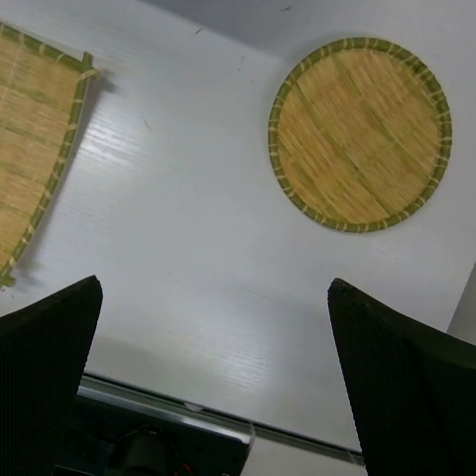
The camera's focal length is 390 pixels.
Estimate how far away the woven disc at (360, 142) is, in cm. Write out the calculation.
Physical size ~ 17.5 cm
Endpoints: (360, 38), (360, 231)
Apparent size = 231 - 38 = 193 px
Distance from the camera = focal length * physical size / apparent size = 390 * 17.5 / 193 = 35.4 cm
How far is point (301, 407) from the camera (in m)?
0.405
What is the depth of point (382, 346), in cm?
9.6
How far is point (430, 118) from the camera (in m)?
0.365
